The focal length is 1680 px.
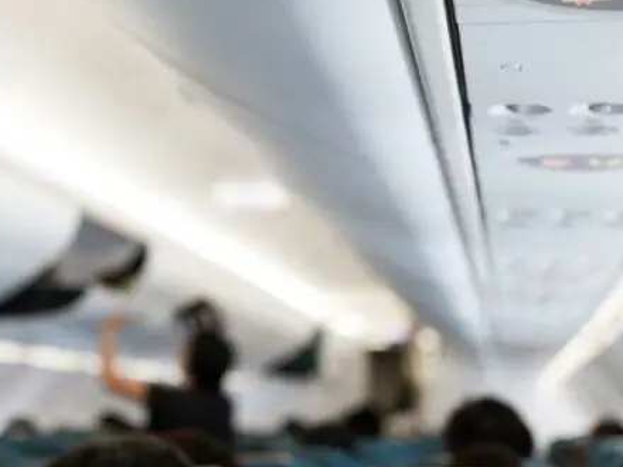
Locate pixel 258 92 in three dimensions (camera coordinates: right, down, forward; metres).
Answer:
(-0.15, -0.41, 4.93)

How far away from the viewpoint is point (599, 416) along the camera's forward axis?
1218 inches

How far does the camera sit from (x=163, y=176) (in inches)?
500

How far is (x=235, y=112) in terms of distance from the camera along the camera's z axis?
555 cm

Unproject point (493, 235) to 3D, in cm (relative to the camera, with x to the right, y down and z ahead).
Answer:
(93, 1, 877)

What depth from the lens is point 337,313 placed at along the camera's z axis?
26199 mm

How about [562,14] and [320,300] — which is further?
[320,300]

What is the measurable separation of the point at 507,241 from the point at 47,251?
340 cm

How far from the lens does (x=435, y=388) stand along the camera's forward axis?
28688 millimetres

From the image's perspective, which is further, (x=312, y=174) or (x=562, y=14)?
(x=312, y=174)

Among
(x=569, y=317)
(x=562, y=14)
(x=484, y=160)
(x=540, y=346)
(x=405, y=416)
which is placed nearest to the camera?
(x=562, y=14)

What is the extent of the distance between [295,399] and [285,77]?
26557mm

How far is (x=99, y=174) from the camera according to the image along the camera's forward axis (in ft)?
39.4

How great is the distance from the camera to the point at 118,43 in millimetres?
8057

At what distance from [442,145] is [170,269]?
25.0ft

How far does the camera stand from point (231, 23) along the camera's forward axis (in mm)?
3866

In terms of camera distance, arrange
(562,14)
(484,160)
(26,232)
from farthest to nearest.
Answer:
1. (26,232)
2. (484,160)
3. (562,14)

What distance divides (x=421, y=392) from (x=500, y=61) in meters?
26.2

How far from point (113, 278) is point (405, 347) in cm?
1806

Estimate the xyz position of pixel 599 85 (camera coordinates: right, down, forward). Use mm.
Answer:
(784, -406, 4673)

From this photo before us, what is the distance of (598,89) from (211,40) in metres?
1.21

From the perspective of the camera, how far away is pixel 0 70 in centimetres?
841

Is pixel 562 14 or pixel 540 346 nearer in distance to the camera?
pixel 562 14
